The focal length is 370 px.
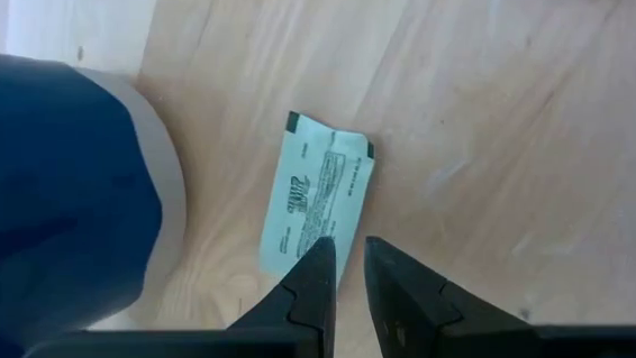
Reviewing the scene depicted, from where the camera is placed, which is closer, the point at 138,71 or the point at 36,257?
the point at 36,257

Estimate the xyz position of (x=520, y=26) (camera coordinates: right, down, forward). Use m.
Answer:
(0.052, -0.039, 0.093)

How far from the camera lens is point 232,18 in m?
0.127

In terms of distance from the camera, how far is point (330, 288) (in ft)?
0.257

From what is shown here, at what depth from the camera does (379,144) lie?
11.3 centimetres

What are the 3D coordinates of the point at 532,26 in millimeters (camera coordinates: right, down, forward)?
(54, -38, 92)

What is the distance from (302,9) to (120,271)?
0.102 metres

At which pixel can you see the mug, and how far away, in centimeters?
(41, 192), 8.7 centimeters

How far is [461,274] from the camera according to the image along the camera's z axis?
110 millimetres

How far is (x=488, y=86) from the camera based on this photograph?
98 millimetres

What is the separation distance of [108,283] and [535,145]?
13.2 cm

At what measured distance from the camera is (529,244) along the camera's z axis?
10.1cm

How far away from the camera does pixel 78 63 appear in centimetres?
16.3

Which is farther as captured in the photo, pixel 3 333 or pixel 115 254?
pixel 115 254

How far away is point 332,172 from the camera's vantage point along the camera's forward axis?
117 mm

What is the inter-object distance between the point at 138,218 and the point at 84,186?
0.021 metres

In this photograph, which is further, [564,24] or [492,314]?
[564,24]

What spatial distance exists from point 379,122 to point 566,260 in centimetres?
6.4
